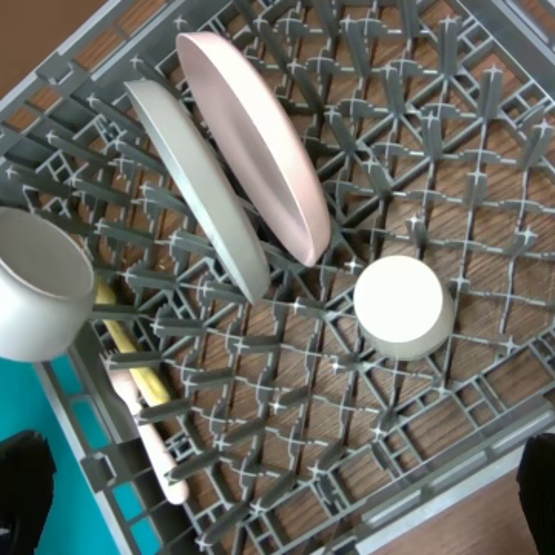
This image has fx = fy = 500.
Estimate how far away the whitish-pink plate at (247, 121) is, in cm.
30.6
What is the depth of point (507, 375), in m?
0.396
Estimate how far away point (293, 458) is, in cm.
43.3
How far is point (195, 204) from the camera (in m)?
0.299
